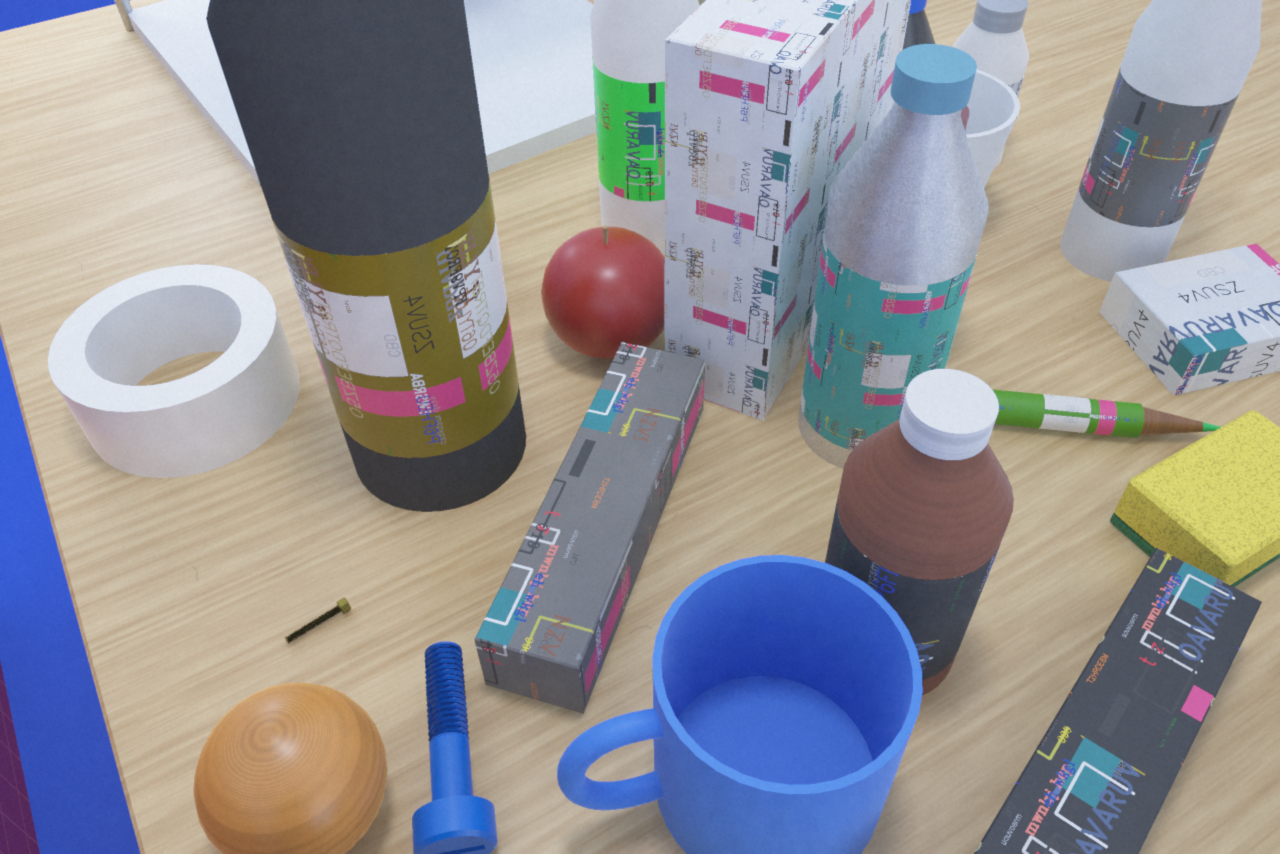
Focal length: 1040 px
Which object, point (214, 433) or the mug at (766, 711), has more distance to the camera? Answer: point (214, 433)
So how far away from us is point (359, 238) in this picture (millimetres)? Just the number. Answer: 384
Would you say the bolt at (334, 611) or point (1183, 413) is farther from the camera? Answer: point (1183, 413)
